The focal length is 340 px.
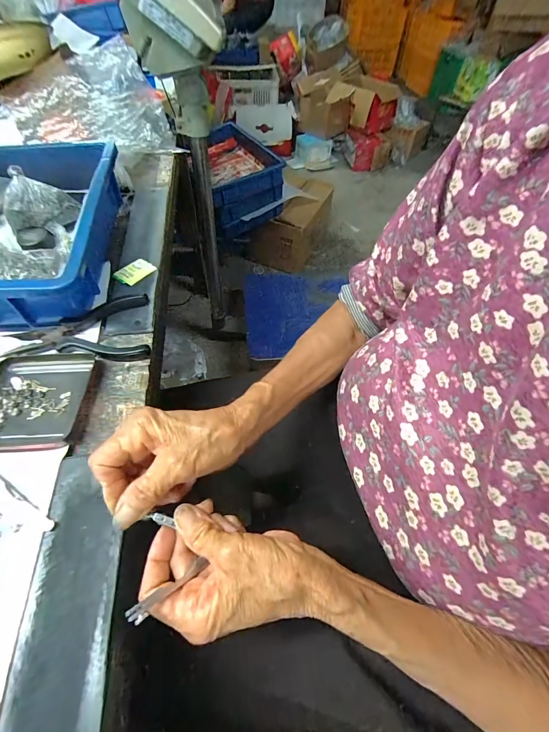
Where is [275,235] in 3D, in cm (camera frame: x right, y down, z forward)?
(0.0, -55.4, 140.9)

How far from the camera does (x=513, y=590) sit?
20.2cm

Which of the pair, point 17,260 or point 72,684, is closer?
point 72,684

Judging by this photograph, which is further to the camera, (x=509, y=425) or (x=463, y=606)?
(x=463, y=606)

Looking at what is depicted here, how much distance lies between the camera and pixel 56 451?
28.6 cm

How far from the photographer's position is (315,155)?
2.19 meters

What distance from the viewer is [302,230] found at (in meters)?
1.46

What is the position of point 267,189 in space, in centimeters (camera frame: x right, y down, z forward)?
(-2.8, -63.6, 118.4)

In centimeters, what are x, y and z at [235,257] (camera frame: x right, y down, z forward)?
(-16.7, -46.4, 141.7)

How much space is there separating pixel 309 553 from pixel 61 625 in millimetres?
160

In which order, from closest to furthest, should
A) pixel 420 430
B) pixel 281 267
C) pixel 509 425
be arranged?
pixel 509 425
pixel 420 430
pixel 281 267

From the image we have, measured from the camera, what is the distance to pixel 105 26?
4.350 ft

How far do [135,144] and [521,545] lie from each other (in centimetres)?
73.8

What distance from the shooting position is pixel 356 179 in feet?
7.26

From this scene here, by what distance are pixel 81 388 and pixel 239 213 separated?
3.492ft

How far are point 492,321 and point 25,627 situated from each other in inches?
13.25

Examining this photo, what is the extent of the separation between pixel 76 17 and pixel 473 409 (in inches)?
79.94

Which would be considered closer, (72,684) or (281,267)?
(72,684)

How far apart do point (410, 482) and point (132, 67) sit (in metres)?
0.76

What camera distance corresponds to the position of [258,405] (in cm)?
26.8

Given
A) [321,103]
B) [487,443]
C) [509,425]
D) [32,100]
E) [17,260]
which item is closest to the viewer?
[509,425]

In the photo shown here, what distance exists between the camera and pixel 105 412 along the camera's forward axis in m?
0.32

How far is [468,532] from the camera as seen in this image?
21.8 cm
